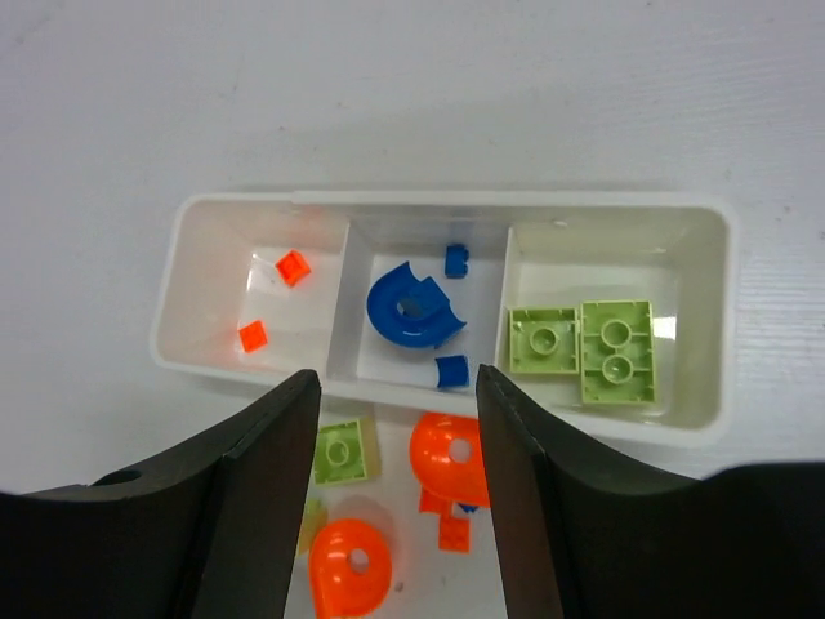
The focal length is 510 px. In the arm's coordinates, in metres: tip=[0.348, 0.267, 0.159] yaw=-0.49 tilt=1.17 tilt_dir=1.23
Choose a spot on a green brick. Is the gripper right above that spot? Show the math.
Green brick: pixel (616, 328)
Going straight down, the gripper lands at: (459, 400)
Gap right in the picture ~ 0.066 m
Gap up in the picture ~ 0.034 m
Picture right, in the arm's axes = (cos(yaw), sin(yaw)) = (cos(-0.49), sin(-0.49)) = (0.882, -0.471)
Picture up, in the arm's axes = (-sin(yaw), cos(yaw)) = (0.471, 0.882)
Move = gap right * picture right + gap up * picture up = 0.066 * (0.882, -0.471) + 0.034 * (0.471, 0.882) = (0.074, -0.001) m
Target = tip + move = (0.348, 0.267) + (0.074, -0.001) = (0.422, 0.266) m
Distance to move = sqrt(0.074**2 + (-0.001)**2) = 0.074 m
Lined up (within 0.02 m)? 0.074 >= 0.02, so no
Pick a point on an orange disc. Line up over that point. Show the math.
Orange disc: pixel (348, 589)
Going straight down, the gripper lands at: (459, 400)
Gap right in the picture ~ -0.077 m
Gap up in the picture ~ -0.090 m
Picture right, in the arm's axes = (cos(yaw), sin(yaw)) = (cos(-0.49), sin(-0.49)) = (0.882, -0.471)
Picture up, in the arm's axes = (-sin(yaw), cos(yaw)) = (0.471, 0.882)
Move = gap right * picture right + gap up * picture up = -0.077 * (0.882, -0.471) + (-0.090) * (0.471, 0.882) = (-0.110, -0.043) m
Target = tip + move = (0.348, 0.267) + (-0.110, -0.043) = (0.238, 0.224) m
Distance to move = sqrt((-0.110)**2 + (-0.043)**2) = 0.118 m
Lined up to begin with (within 0.02 m)? 0.118 >= 0.02, so no
